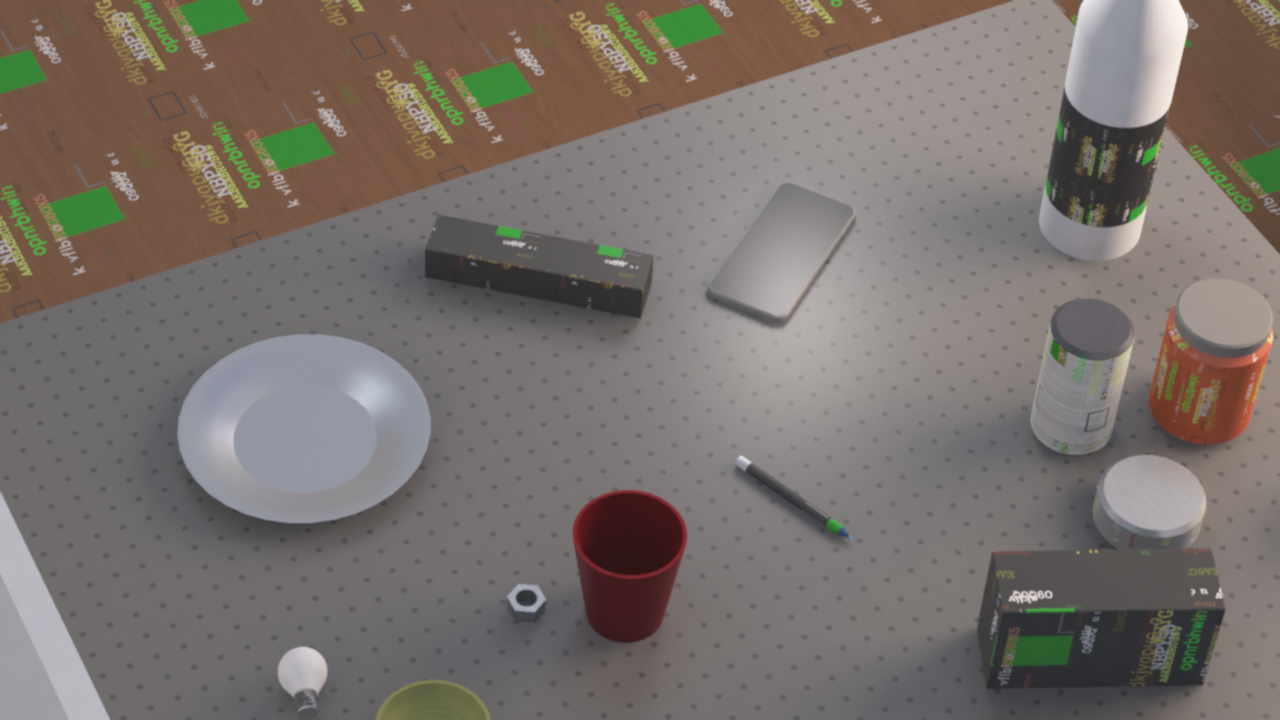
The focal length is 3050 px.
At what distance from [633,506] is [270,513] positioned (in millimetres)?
288

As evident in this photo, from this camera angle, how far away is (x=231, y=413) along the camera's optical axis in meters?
2.437

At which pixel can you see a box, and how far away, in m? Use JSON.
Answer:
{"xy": [1099, 618], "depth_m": 2.234}

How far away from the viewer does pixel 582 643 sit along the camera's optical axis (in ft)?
7.560

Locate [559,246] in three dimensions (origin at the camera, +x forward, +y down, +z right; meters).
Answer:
(2.540, -0.095, -0.067)

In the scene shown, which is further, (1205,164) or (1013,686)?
(1205,164)

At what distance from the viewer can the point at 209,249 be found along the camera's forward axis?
3.743 metres

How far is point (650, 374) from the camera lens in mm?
2494

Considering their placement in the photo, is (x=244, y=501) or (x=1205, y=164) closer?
(x=244, y=501)

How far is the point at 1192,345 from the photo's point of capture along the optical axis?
239.6cm

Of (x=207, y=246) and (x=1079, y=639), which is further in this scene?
(x=207, y=246)

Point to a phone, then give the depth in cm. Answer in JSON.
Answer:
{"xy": [781, 252], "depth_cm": 258.5}

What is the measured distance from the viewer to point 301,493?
2387 mm

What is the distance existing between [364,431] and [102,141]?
5.052 feet

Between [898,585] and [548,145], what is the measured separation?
5.361ft

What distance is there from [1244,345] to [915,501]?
28.4 cm

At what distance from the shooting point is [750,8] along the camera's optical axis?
13.429ft

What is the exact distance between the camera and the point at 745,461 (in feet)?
7.951

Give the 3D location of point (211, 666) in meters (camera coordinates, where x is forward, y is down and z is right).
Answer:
(2.275, 0.229, -0.320)
